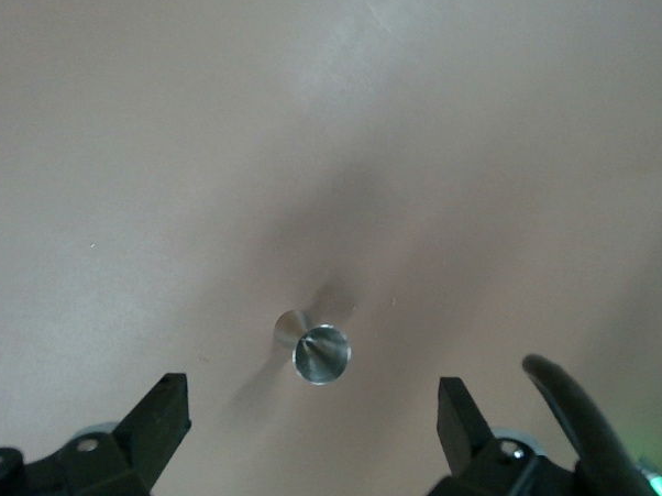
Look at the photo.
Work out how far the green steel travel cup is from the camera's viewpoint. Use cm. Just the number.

Not in this picture.

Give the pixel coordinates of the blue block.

No blue block visible.

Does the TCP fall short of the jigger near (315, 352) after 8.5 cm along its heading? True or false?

True.

